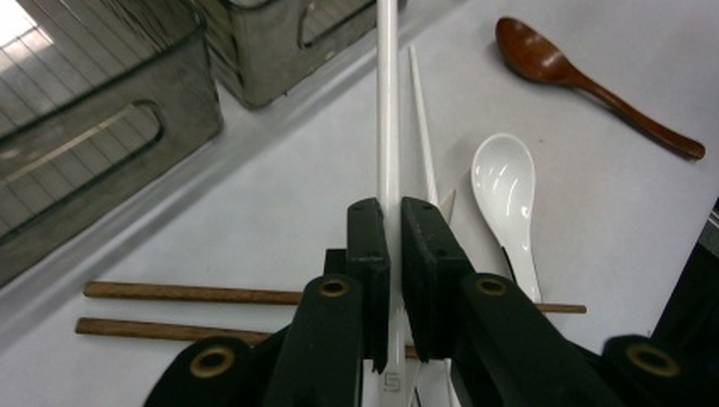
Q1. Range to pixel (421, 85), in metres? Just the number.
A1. 0.25

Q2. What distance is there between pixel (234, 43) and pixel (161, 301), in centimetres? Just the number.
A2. 13

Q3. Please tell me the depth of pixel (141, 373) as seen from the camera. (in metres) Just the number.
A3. 0.16

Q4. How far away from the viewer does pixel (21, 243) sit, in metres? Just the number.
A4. 0.15

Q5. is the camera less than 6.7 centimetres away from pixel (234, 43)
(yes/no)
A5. no

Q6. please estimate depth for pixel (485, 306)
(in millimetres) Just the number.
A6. 64

